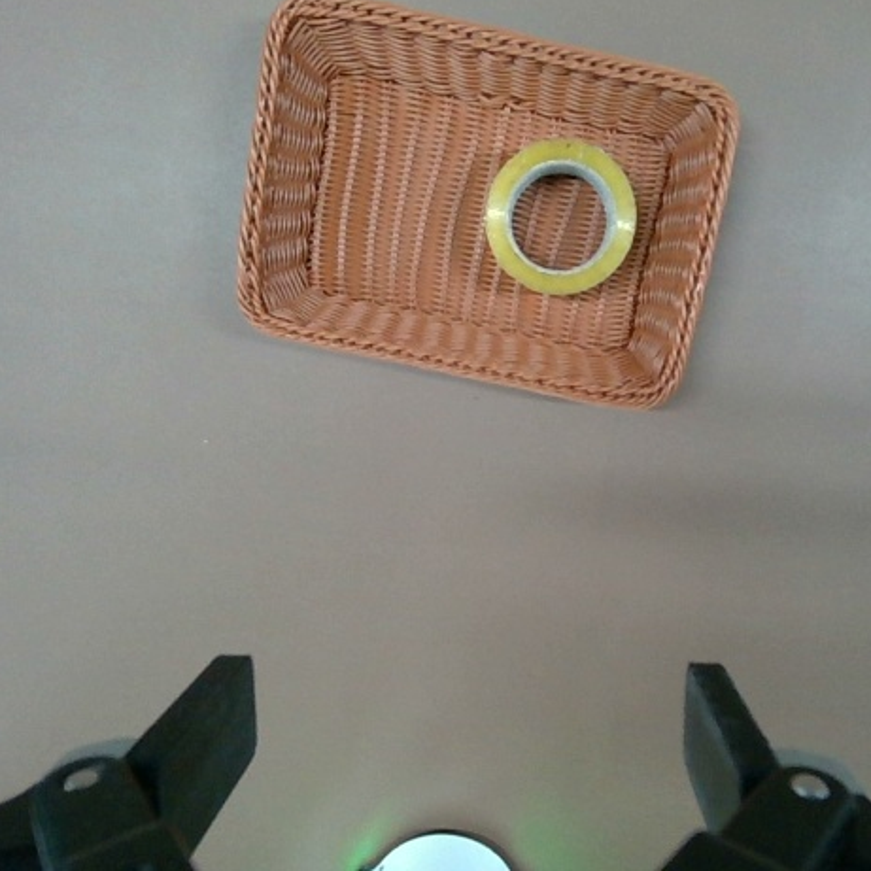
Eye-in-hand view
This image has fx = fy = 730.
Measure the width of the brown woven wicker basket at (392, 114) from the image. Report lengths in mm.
340 millimeters

